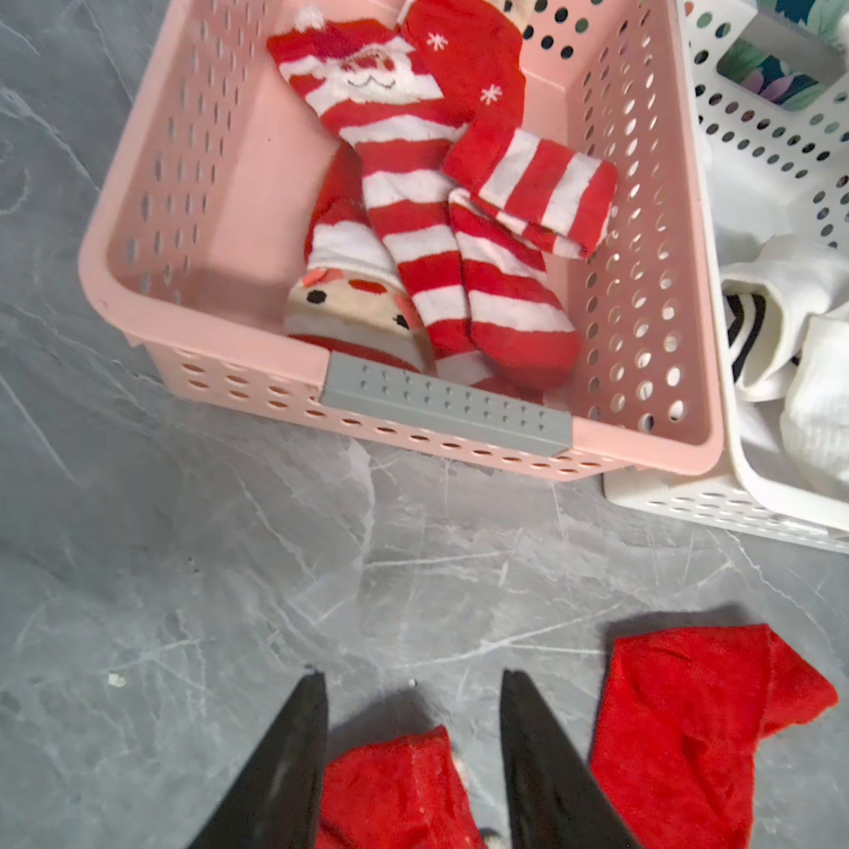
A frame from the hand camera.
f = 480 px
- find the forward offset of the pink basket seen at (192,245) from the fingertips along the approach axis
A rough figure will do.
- About 14 centimeters along the axis.
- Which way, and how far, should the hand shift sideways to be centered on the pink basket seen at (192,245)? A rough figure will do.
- Around 9 centimeters left.
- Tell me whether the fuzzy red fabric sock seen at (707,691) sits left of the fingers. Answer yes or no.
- no
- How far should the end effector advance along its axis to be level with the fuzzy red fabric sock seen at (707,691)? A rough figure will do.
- The fuzzy red fabric sock seen at (707,691) is 8 centimeters ahead.
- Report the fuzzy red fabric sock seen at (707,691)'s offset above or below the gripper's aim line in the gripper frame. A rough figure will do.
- In gripper coordinates, the vertical correction needed to align with the fuzzy red fabric sock seen at (707,691) is 11 centimeters down.
